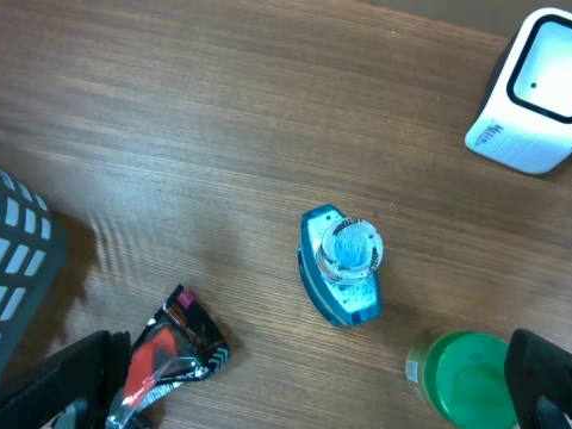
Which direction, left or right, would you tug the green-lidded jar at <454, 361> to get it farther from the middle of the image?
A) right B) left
A) right
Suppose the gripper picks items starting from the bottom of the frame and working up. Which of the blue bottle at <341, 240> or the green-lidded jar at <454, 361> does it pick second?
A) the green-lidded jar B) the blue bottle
B) the blue bottle
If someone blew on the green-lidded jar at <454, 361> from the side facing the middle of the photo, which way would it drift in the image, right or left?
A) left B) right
B) right
